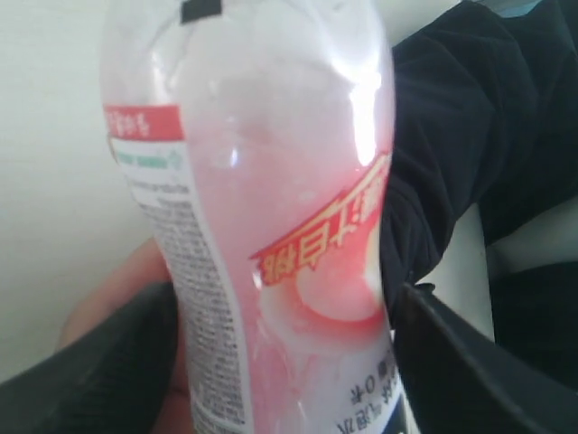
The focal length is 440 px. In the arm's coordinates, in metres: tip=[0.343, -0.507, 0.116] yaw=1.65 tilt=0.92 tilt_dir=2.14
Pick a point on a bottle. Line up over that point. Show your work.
Bottle: at (277, 298)
Spot straight below the gripper: (293, 315)
Error right in the image: about -0.028 m
Error up in the image: about 0.011 m
Image right, in the arm's axes = (cos(yaw), sin(yaw)) = (cos(1.65), sin(1.65)) = (-0.079, 0.997)
Image up, in the arm's axes = (-sin(yaw), cos(yaw)) = (-0.997, -0.079)
Move = error right * image right + error up * image up = -0.028 * (-0.079, 0.997) + 0.011 * (-0.997, -0.079) = (-0.009, -0.029) m
Goal = tip + move = (0.343, -0.507) + (-0.009, -0.029) = (0.334, -0.536) m
Distance to move = sqrt((-0.009)^2 + (-0.029)^2) = 0.030 m
Already lined up (within 0.02 m)? 0.030 >= 0.02, so no
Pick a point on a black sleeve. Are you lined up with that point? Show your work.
Black sleeve: at (479, 72)
Spot straight below the gripper: (293, 315)
Error right in the image: about 0.249 m
Error up in the image: about 0.130 m
Image right, in the arm's axes = (cos(yaw), sin(yaw)) = (cos(1.65), sin(1.65)) = (-0.079, 0.997)
Image up, in the arm's axes = (-sin(yaw), cos(yaw)) = (-0.997, -0.079)
Move = error right * image right + error up * image up = 0.249 * (-0.079, 0.997) + 0.130 * (-0.997, -0.079) = (-0.149, 0.238) m
Goal = tip + move = (0.343, -0.507) + (-0.149, 0.238) = (0.194, -0.269) m
Distance to move = sqrt((-0.149)^2 + 0.238^2) = 0.281 m
Lined up (within 0.02 m)? 0.281 >= 0.02, so no
